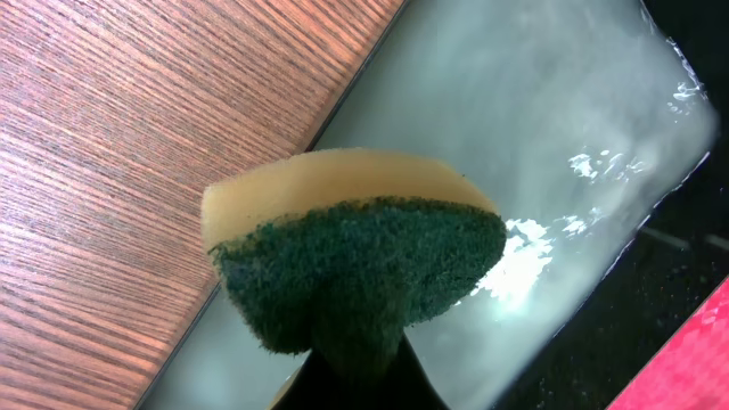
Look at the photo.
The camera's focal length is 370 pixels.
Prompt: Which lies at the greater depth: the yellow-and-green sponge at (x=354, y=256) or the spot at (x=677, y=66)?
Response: the spot at (x=677, y=66)

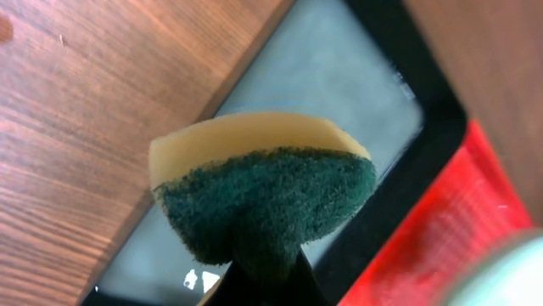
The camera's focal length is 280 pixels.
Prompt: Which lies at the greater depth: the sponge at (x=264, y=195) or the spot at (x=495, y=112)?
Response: the spot at (x=495, y=112)

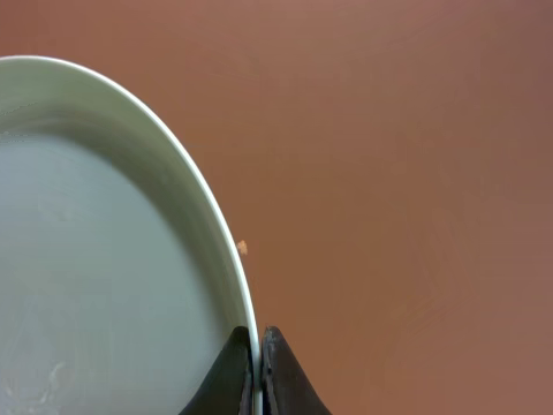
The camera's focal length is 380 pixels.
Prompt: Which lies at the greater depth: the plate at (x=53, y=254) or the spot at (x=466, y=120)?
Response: the spot at (x=466, y=120)

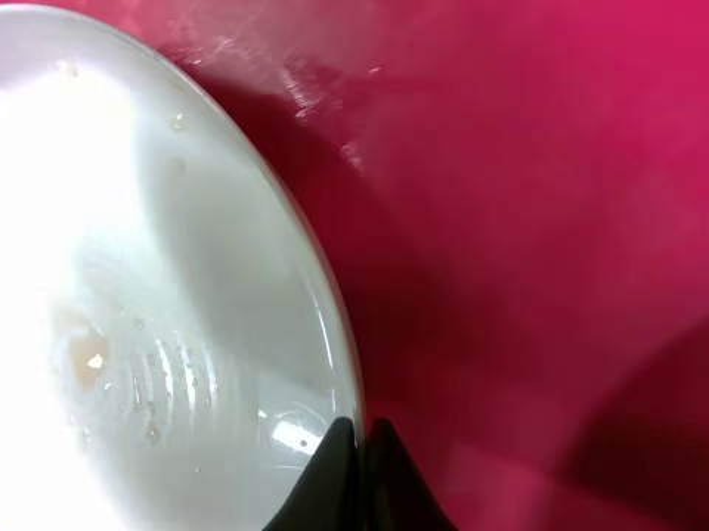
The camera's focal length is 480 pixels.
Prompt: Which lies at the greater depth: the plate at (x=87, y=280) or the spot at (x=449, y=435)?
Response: the plate at (x=87, y=280)

